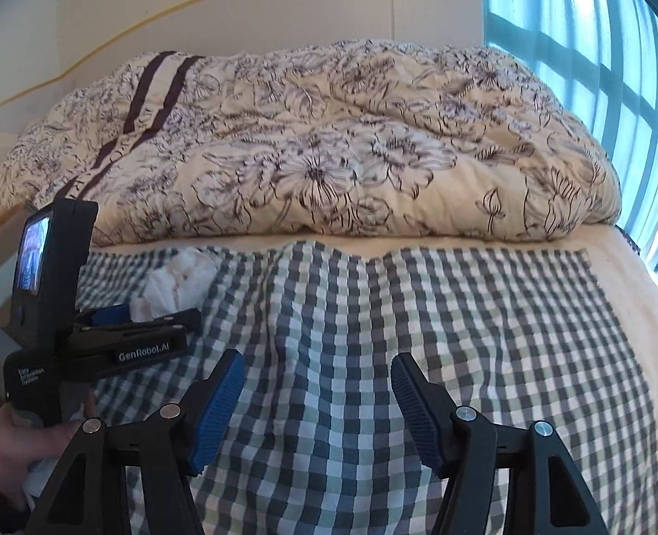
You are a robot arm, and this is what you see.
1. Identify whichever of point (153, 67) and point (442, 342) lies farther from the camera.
point (153, 67)
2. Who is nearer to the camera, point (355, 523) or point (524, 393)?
point (355, 523)
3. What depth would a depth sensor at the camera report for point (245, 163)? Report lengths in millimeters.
approx. 316 mm
